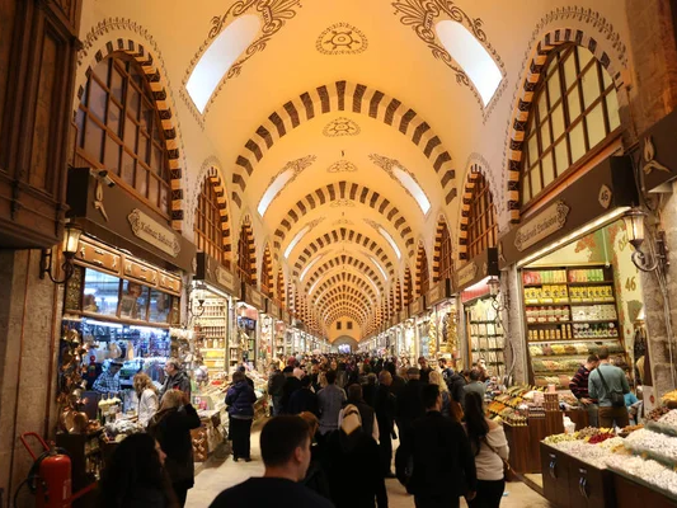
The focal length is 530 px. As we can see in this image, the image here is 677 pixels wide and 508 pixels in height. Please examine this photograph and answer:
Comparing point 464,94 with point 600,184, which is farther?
point 464,94

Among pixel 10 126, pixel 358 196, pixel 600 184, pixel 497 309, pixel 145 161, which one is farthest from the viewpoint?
pixel 358 196

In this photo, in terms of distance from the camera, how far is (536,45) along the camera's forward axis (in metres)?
6.65

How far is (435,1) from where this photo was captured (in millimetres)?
7565

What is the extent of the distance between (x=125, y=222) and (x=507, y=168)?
5533 millimetres

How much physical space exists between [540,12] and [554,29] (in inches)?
16.9

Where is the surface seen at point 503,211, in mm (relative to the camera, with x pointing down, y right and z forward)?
(-651, 2525, 8175)

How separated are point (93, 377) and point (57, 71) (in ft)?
9.83

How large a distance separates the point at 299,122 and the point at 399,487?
8.23 metres

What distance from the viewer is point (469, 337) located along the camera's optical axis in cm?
1112

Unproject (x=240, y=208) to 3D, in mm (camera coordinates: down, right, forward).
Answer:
(-1023, -2224, 11958)

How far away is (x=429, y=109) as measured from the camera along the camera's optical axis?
10673 mm

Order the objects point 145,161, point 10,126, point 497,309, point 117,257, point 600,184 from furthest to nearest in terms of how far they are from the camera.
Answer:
point 497,309, point 145,161, point 117,257, point 600,184, point 10,126

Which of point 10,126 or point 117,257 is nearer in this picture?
point 10,126

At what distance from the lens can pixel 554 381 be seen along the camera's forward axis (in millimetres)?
7825

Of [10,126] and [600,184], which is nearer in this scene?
[10,126]

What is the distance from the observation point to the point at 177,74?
736cm

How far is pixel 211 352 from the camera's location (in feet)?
34.6

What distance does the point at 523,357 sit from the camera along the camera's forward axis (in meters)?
7.60

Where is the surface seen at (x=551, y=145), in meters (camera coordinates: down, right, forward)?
(-1.39, 2.72, 6.83)

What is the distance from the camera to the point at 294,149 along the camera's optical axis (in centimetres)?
1353

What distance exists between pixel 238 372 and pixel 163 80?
13.1 feet

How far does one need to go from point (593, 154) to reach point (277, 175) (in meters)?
9.50
